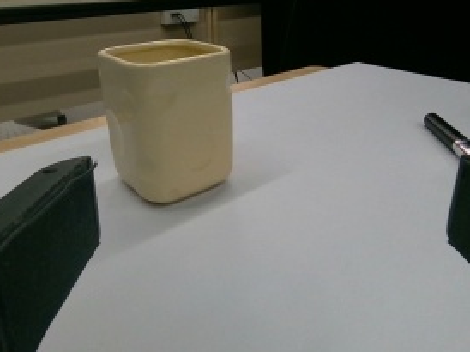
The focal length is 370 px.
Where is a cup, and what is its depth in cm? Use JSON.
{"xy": [167, 95], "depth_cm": 24.5}
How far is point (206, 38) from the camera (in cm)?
172.3
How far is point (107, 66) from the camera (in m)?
0.262
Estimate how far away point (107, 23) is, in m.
1.425
